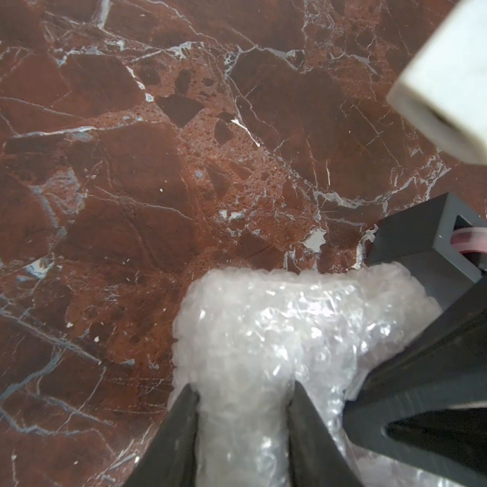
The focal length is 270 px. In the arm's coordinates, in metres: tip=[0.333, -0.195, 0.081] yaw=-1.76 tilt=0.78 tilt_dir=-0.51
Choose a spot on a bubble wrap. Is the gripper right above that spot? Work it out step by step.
Bubble wrap: pixel (266, 330)
Where the gripper would land: (242, 396)
Gap right in the picture ≈ 0.004 m
Gap up in the picture ≈ 0.021 m
Picture right, in the arm's axes = (cos(yaw), sin(yaw)) = (cos(-1.76), sin(-1.76)) = (-0.188, -0.982)
Picture up, in the arm's axes = (-sin(yaw), cos(yaw)) = (0.982, -0.188)
Move = gap right × picture right + gap up × picture up = 0.004 × (-0.188, -0.982) + 0.021 × (0.982, -0.188) = (0.020, -0.008) m
New position = tip + move = (0.333, -0.195) + (0.020, -0.008) = (0.353, -0.203) m
Distance to move = √(0.020² + (-0.008)²) = 0.022 m
Lined up (within 0.02 m)? 0.022 ≥ 0.02, so no
